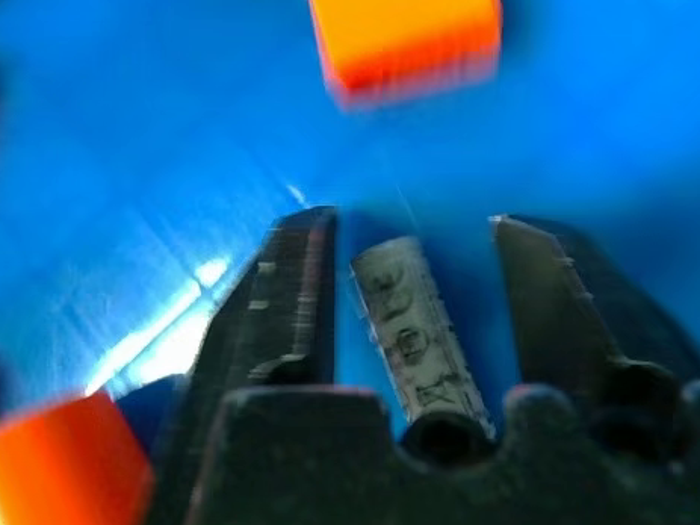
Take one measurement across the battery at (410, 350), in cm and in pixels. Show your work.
Real size ≈ 1.4 cm
Endpoints: (386, 361), (454, 333)
Size in the image = √((454 - 386)² + (361 - 333)²) = 74 px
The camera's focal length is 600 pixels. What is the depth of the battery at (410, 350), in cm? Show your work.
Distance from the camera = focal length · real size / size in the image = 600 · 1.4 / 74 = 11.4 cm
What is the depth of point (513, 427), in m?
0.060
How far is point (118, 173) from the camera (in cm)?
12.6
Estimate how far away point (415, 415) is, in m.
0.104
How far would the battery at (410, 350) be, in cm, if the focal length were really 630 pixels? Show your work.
Distance from the camera = focal length · real size / size in the image = 630 · 1.4 / 74 = 11.9 cm
